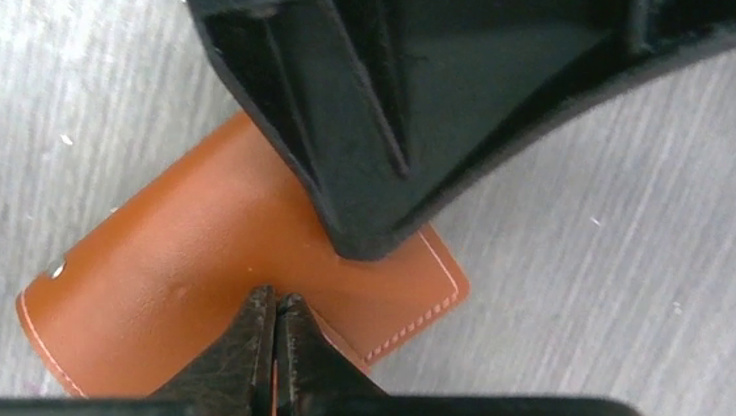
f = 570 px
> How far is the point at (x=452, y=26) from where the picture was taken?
9.1 centimeters
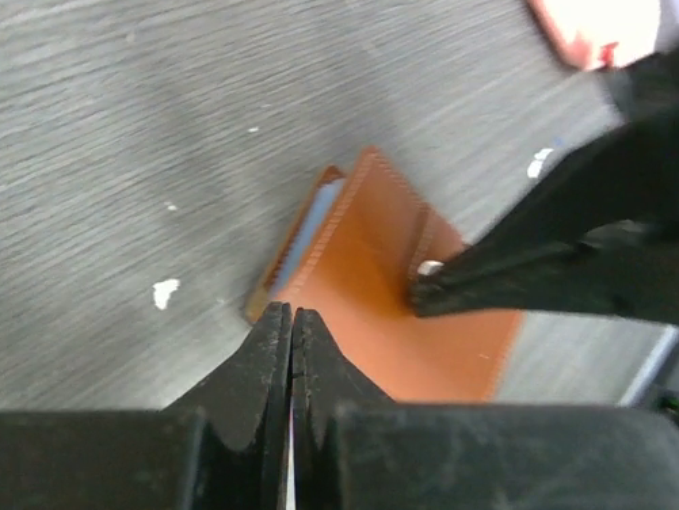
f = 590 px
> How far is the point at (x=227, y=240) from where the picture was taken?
19.7 centimeters
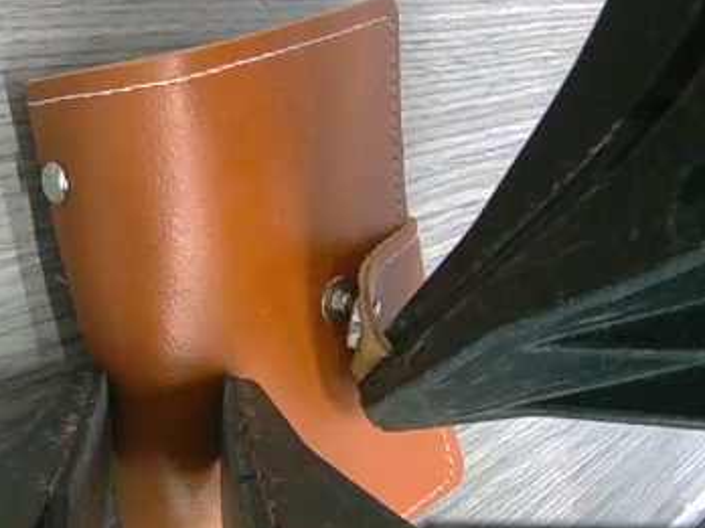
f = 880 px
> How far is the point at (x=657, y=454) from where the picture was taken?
36.7 centimeters
